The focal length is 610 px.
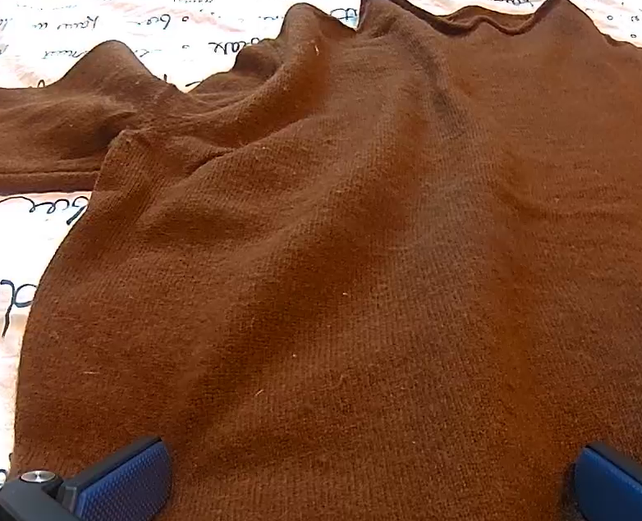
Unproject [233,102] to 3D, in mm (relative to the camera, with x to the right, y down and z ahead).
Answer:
(-42, -76, 286)

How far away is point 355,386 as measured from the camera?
0.152 m

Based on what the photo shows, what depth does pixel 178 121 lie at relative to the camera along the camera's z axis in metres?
0.260

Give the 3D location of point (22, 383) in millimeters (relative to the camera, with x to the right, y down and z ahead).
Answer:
(-83, 32, 153)

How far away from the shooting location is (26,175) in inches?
9.85

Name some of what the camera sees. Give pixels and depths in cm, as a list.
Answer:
- brown knit sweater [465,213]: 21.1 cm

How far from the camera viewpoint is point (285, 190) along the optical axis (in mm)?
227

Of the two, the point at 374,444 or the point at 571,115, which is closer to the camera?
the point at 374,444

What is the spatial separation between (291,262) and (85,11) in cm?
40.7

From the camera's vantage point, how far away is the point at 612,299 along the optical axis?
0.176m

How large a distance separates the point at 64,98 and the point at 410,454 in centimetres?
25.5

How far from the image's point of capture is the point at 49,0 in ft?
1.688

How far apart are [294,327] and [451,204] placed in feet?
0.265

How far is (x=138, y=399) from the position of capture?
15.2 cm

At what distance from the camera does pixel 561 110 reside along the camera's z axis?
0.962 ft

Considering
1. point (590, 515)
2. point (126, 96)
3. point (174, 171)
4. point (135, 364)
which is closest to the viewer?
point (590, 515)

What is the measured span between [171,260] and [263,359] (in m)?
0.054

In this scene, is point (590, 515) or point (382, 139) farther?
point (382, 139)
